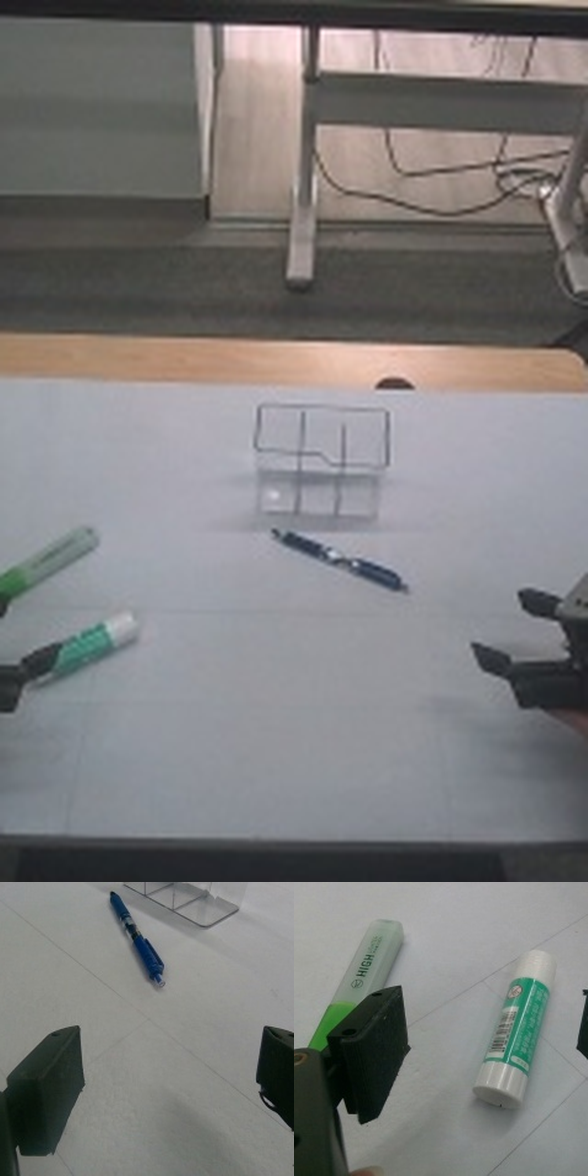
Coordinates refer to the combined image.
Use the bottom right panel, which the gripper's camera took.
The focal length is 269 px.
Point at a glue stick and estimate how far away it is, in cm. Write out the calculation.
Position in the image: (518, 1029)
Opposite edges: (499, 1022), (537, 1033)
Apparent size = √((537 - 499)² + (1033 - 1022)²) = 40 px
Actual size ≈ 2.1 cm
Depth = focal length × actual size / apparent size = 269 × 2.1 / 40 = 14.1 cm
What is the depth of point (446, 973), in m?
0.188
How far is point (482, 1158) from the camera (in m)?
0.129
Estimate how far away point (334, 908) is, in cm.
22.0
